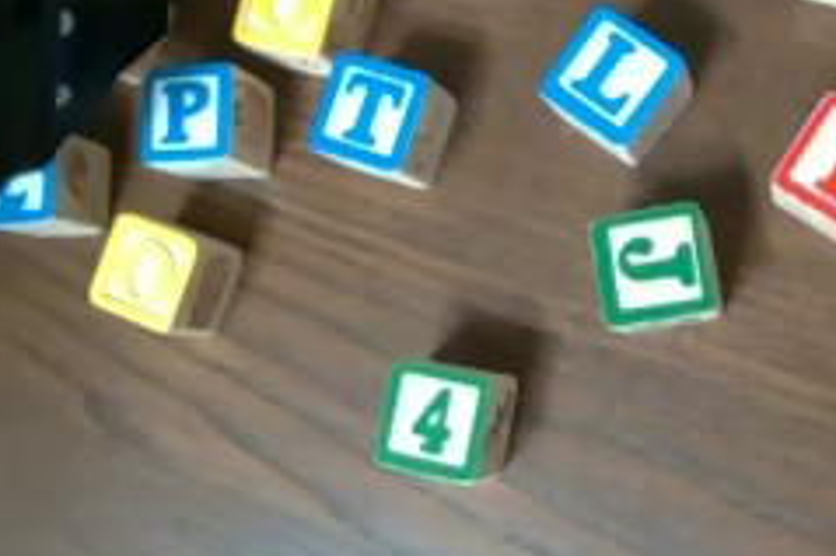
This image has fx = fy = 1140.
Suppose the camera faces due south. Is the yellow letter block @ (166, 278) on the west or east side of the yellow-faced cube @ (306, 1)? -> east
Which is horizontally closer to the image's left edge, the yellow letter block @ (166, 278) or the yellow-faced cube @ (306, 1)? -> the yellow letter block
